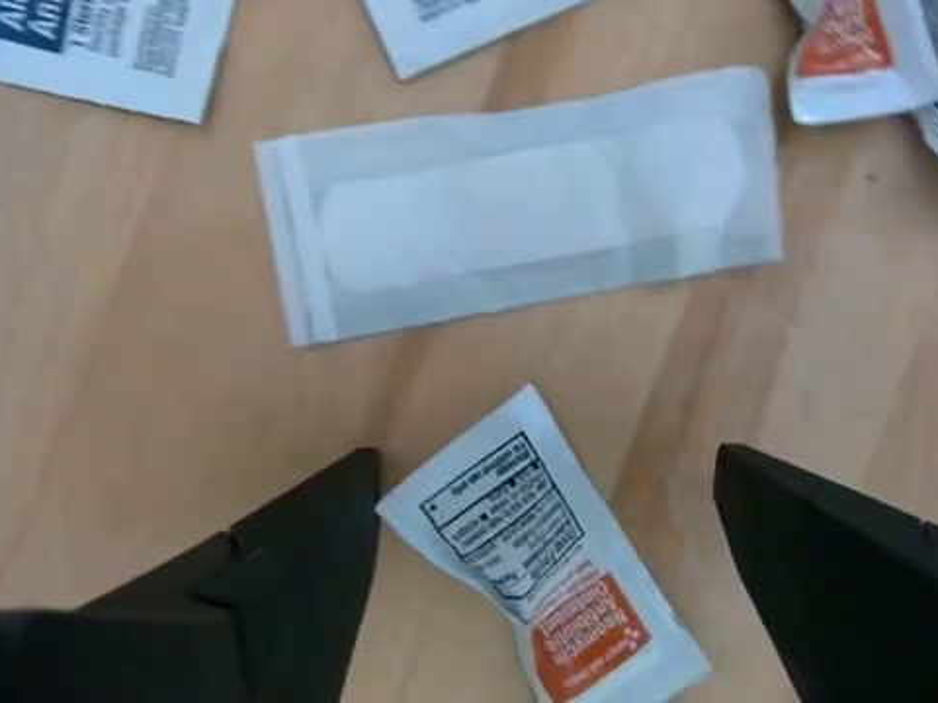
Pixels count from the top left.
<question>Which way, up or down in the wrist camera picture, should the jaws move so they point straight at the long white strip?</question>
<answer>Up</answer>
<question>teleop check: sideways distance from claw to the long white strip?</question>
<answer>Left: 0.4 centimetres</answer>
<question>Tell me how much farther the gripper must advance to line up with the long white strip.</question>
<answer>1.3 centimetres</answer>
